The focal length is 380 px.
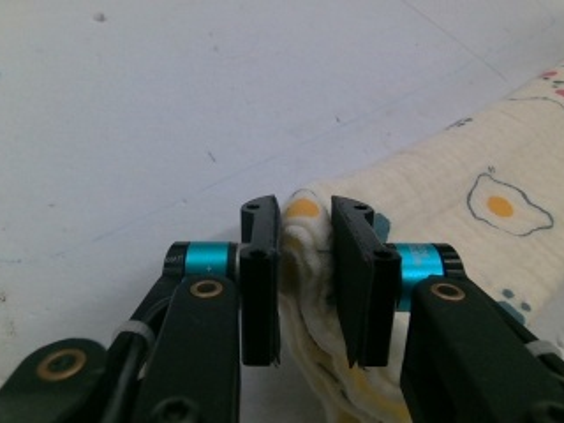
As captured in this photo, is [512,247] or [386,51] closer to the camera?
[512,247]

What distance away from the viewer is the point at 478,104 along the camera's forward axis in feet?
0.71

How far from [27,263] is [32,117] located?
0.06 meters

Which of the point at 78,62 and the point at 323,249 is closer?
the point at 323,249

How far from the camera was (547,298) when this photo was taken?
0.373 ft

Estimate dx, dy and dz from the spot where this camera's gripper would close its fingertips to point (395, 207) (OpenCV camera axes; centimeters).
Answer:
(2.9, -0.9, 0.1)

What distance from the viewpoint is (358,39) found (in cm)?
22.7

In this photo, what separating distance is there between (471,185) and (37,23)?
0.20 meters

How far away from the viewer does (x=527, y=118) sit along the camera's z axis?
174 mm

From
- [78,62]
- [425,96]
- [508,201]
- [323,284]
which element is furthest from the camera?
[425,96]

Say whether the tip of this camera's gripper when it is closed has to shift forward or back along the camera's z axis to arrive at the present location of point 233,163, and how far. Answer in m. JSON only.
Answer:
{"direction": "forward", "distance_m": 0.041}

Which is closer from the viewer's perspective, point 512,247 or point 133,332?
point 133,332

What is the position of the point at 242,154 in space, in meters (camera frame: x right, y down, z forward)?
(-0.017, -0.024, 0.158)

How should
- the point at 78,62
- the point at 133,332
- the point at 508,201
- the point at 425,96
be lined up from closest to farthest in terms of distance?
the point at 133,332 < the point at 508,201 < the point at 78,62 < the point at 425,96

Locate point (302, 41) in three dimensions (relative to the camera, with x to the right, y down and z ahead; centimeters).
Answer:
(1.1, -9.5, 21.4)

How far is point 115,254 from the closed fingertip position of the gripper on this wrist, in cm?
6.0

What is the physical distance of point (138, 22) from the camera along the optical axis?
191 mm

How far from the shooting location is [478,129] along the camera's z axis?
0.538ft

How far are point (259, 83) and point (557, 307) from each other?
15.7cm

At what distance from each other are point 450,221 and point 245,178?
0.246 feet

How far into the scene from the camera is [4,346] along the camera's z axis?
0.330 ft

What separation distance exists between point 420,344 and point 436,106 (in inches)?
6.70

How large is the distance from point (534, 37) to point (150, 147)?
28.6 centimetres

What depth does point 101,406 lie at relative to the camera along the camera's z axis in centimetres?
5.1

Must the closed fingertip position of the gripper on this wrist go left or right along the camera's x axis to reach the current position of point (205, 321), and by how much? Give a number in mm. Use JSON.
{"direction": "left", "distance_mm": 17}

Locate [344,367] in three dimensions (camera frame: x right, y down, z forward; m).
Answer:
(0.014, 0.034, 0.085)

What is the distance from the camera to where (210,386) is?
48 millimetres
